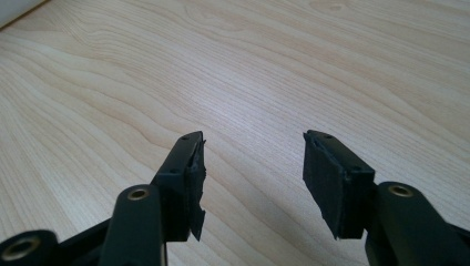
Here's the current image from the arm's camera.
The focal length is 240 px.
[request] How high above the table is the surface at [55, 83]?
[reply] About 0.0 cm.
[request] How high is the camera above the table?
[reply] About 14.3 cm.
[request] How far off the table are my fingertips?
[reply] About 4.2 cm.
